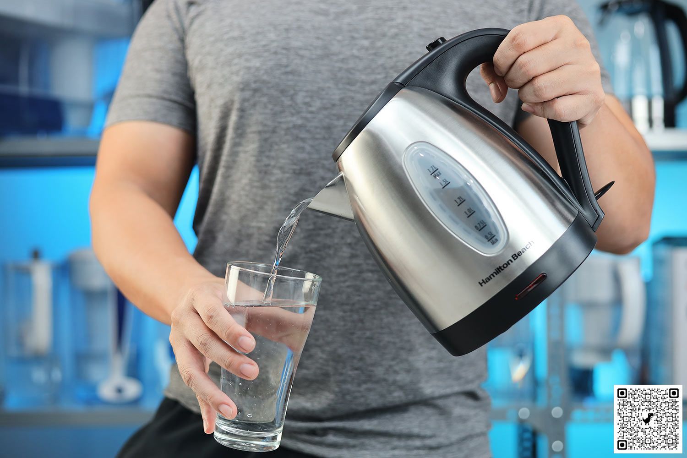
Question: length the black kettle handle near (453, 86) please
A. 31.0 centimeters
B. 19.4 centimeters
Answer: B.

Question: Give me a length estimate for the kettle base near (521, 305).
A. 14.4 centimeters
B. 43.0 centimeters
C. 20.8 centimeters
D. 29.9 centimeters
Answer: A.

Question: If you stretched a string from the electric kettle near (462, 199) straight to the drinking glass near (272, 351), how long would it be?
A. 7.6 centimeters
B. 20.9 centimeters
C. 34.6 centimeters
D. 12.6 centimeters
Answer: B.

